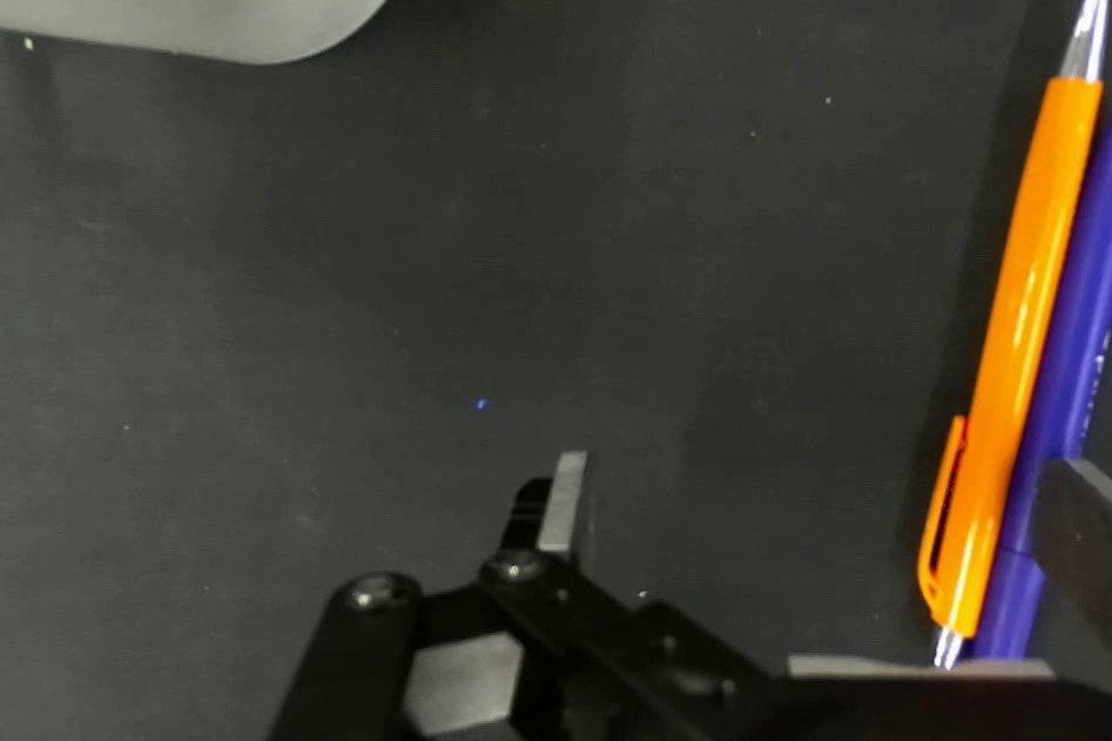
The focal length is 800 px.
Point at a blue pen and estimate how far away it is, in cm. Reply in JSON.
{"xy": [1072, 303], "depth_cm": 15.2}
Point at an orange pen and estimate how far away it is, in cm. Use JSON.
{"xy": [1019, 349], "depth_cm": 15.4}
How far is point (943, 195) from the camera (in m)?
0.157
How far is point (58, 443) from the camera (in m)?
0.207
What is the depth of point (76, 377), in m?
0.200
